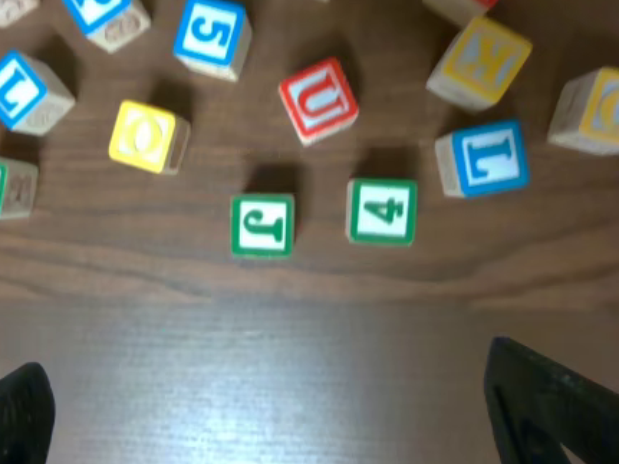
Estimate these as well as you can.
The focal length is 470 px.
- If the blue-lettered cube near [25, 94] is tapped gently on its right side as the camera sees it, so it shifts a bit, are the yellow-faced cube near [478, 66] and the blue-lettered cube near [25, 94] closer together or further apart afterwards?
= further apart
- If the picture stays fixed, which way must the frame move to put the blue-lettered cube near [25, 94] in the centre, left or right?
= left
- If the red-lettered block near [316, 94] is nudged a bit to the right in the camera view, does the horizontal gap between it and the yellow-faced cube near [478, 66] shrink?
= yes
